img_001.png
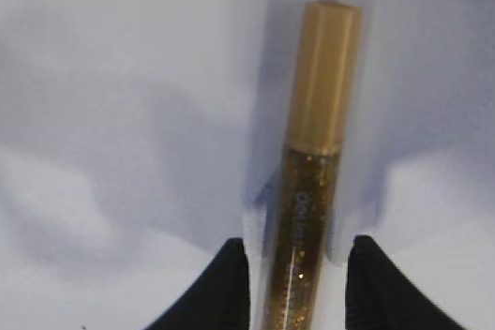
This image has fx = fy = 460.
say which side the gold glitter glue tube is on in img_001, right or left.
right
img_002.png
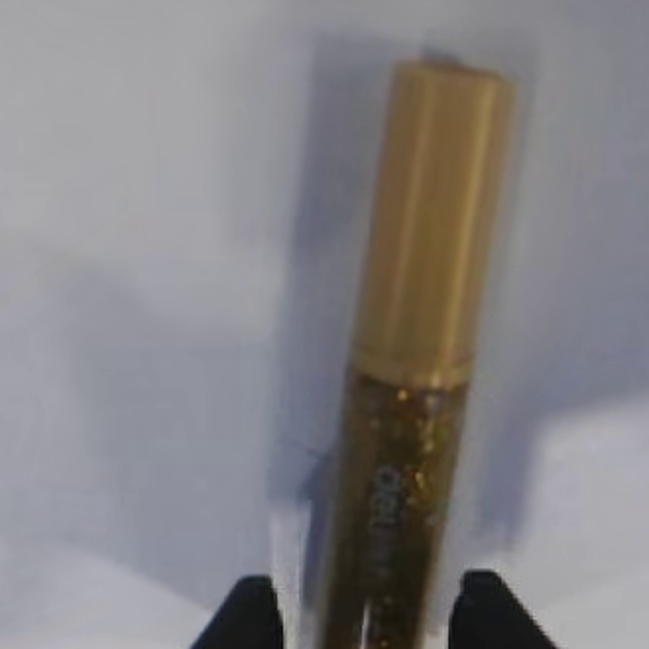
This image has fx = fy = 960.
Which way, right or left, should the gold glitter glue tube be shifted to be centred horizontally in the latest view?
left
